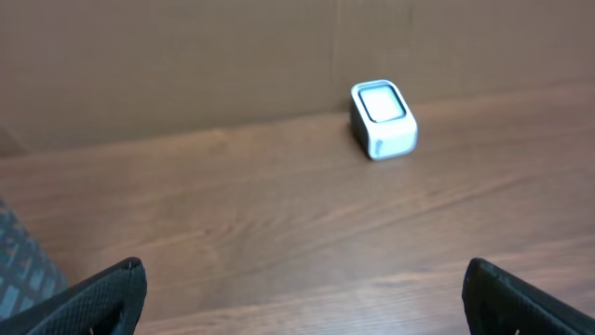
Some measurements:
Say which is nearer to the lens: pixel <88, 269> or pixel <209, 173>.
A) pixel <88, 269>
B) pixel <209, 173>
A)
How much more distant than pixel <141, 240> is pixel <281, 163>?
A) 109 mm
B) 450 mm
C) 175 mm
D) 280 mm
A)
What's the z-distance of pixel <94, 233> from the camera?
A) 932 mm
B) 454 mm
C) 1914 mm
B)
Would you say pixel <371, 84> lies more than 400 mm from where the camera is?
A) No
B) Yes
B)
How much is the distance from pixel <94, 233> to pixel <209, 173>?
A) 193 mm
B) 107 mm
A)
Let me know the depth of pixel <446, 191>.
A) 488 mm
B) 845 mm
A)
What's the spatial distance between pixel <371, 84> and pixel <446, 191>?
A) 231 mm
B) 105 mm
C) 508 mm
A)
